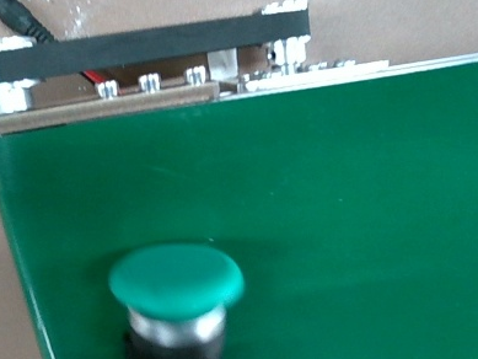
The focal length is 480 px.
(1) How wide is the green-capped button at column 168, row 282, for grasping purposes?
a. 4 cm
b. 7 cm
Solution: a.
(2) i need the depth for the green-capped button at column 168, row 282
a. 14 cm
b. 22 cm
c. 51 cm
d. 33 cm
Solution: a.
